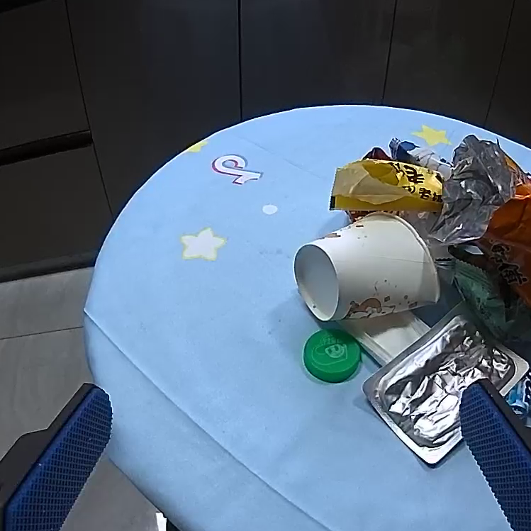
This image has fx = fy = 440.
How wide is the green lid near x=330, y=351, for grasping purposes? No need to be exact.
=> 36 mm.
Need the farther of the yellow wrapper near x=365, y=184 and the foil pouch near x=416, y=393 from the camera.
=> The yellow wrapper.
